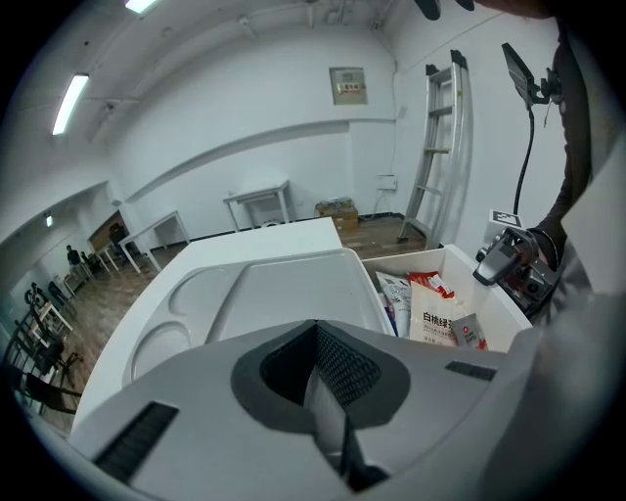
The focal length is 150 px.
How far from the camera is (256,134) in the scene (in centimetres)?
163.1

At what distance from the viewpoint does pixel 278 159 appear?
1.90 metres

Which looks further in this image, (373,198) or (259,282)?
(373,198)

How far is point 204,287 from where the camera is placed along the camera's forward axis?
152 millimetres

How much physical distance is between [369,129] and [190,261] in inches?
93.09

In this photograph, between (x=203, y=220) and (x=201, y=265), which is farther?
(x=203, y=220)

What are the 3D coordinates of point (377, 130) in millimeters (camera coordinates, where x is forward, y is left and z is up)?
(1633, -845, 1615)

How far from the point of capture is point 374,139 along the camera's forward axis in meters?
1.70

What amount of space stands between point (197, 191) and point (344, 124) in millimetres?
2531

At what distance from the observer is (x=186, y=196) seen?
6.682 feet

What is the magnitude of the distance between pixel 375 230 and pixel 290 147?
1662 mm

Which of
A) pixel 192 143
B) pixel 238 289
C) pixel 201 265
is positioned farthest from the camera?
pixel 192 143

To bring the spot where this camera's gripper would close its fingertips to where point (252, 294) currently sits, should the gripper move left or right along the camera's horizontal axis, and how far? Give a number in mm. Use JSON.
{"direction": "left", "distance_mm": 71}

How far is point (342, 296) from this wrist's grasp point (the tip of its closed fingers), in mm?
27

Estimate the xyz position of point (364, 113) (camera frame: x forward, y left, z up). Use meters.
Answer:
(1.517, -0.651, 1.788)

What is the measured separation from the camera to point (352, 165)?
6.312ft

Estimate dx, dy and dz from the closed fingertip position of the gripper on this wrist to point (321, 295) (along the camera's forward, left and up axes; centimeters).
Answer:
(2.2, 0.3, 1.0)

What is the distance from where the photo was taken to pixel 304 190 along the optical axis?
2155mm

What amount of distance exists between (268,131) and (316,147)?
0.69 metres

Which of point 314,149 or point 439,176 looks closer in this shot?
point 439,176

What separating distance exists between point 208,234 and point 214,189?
0.90 meters

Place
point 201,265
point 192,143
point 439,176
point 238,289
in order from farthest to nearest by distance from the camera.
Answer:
point 192,143 → point 439,176 → point 201,265 → point 238,289

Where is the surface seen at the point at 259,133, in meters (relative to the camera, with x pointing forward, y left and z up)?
(1.630, 0.747, 1.540)

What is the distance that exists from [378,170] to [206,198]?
9.062ft

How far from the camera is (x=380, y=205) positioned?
7.262 feet

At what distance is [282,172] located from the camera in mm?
2001
